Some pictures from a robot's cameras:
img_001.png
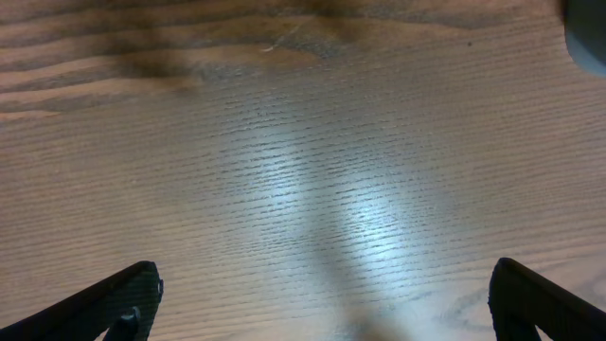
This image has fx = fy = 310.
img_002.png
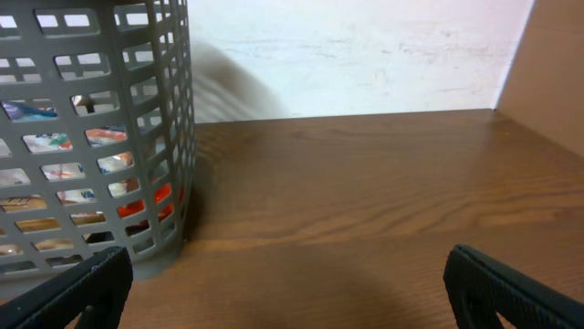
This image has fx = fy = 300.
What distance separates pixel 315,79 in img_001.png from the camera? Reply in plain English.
Depth: 6.3 inches.
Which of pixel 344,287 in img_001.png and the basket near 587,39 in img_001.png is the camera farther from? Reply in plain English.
That would be pixel 344,287 in img_001.png.
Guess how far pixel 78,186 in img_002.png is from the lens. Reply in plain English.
Roughly 8.0 inches from the viewpoint.
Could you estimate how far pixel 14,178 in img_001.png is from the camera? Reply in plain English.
Somewhere near 6.6 inches.
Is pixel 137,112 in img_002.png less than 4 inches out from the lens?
Nope
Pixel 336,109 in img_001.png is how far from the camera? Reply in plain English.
Somewhere near 6.6 inches.
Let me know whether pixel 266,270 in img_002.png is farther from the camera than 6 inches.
Yep
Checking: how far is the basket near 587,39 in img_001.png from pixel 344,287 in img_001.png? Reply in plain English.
My estimate is 7.9 inches.
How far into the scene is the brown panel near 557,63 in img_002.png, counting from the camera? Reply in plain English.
It's 20.5 inches away.
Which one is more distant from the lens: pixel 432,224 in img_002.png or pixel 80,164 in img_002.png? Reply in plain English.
Pixel 432,224 in img_002.png, it's more distant.
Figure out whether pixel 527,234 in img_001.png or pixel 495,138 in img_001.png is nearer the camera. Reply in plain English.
Pixel 495,138 in img_001.png sits closer.
